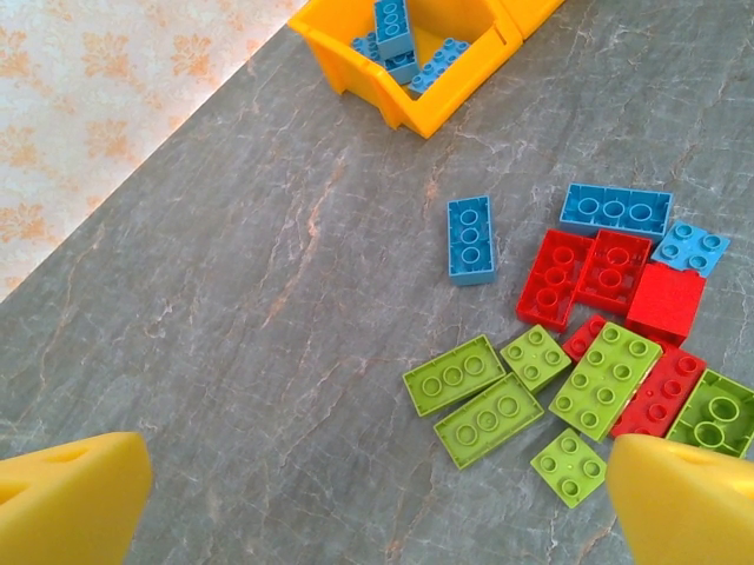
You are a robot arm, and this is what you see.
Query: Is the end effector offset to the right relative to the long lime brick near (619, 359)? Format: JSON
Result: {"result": false}
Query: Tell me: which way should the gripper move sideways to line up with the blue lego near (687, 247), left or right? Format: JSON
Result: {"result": "right"}
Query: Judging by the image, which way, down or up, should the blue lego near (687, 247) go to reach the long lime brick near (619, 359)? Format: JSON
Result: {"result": "down"}
